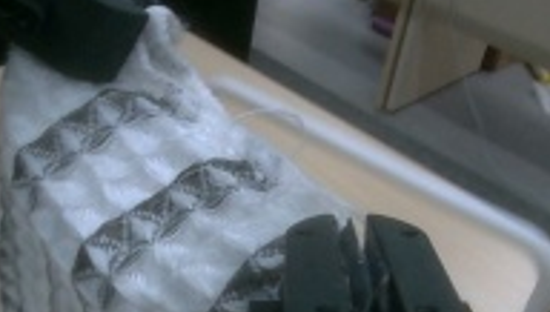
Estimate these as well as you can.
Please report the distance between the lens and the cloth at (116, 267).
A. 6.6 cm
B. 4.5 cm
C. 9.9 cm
C.
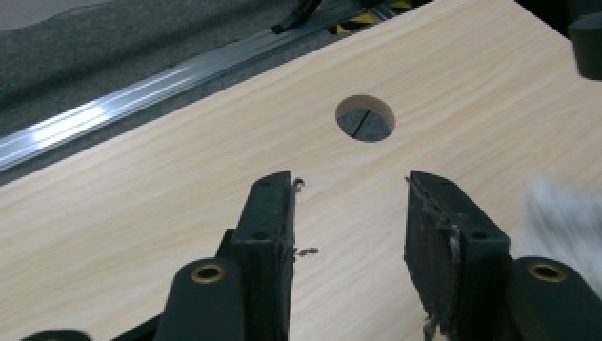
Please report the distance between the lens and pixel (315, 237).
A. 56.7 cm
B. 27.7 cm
B.
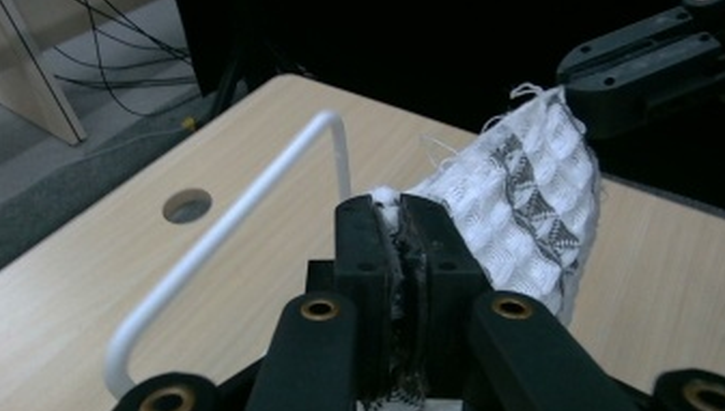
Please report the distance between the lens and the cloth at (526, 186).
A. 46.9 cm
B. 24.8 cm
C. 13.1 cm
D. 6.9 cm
C.
